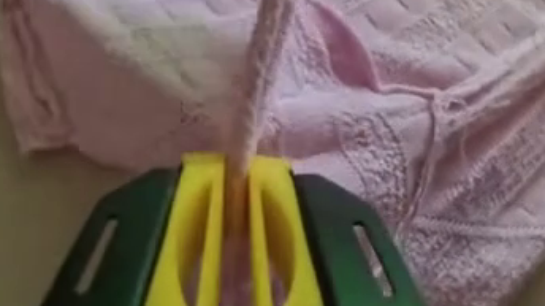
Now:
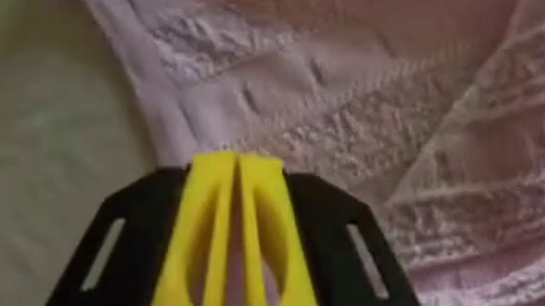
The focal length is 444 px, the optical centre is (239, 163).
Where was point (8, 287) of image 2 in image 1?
out of view
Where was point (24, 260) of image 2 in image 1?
out of view
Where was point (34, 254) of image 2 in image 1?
out of view
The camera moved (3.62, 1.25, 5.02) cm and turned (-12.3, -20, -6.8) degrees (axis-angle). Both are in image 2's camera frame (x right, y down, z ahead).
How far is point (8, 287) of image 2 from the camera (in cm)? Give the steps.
Same point in image 1: out of view, so can't triangulate
Depth ≈ 19.6 cm
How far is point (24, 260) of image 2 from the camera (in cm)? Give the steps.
Same point in image 1: out of view, so can't triangulate
Depth ≈ 19.5 cm
